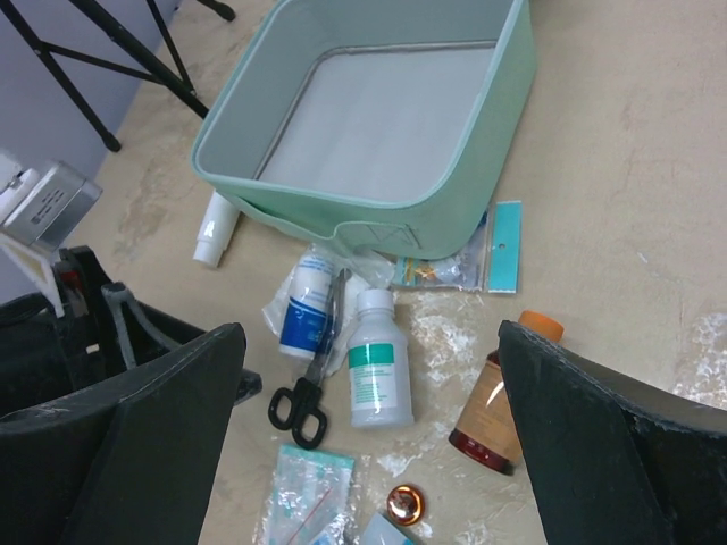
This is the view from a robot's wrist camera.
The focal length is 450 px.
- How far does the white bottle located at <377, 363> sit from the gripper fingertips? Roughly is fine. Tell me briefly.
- The white bottle located at <377, 363> sits 165 millimetres from the gripper's fingertips.
